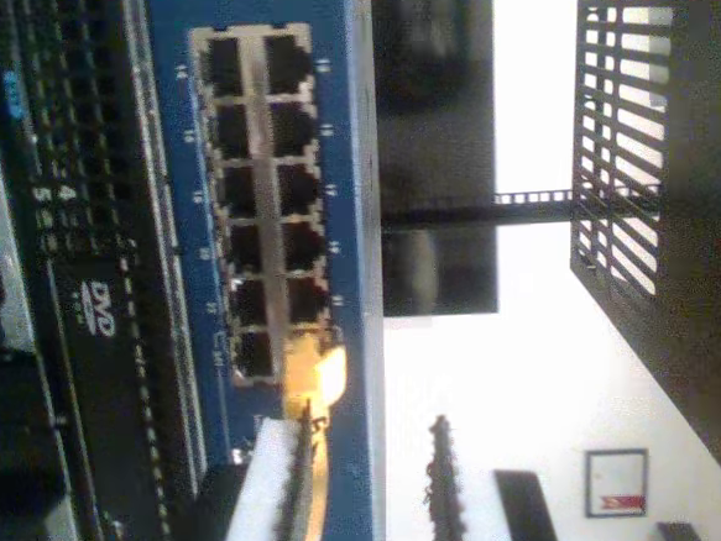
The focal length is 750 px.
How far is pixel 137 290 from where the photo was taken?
0.578 feet

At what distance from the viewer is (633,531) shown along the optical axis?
510.2 cm

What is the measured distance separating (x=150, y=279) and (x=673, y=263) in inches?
12.02

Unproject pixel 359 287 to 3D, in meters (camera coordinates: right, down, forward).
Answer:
(0.000, 0.004, 0.186)

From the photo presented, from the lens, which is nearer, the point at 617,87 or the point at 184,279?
the point at 184,279

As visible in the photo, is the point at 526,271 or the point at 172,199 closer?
the point at 172,199

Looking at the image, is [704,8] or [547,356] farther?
[547,356]

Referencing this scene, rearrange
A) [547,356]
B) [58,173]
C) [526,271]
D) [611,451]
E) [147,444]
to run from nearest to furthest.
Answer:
[58,173], [147,444], [526,271], [547,356], [611,451]

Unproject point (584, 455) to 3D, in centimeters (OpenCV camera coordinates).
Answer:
(143.6, 118.7, 481.4)

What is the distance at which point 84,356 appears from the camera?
181 millimetres

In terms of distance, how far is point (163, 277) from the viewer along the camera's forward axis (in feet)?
0.576

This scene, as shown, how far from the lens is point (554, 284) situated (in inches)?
147.99

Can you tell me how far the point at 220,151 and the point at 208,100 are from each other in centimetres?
1.2

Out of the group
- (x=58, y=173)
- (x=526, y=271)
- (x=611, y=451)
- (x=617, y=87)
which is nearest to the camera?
(x=58, y=173)

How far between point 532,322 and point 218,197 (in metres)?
3.904

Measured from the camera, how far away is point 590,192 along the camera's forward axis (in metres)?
0.560

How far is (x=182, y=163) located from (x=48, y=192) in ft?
0.095

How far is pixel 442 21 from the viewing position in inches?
32.47

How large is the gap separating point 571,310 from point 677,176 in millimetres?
3686

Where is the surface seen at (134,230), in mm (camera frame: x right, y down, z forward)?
(-51, -9, 171)

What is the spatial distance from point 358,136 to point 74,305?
3.01 inches

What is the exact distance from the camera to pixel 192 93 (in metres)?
0.170

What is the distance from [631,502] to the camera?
5.023m
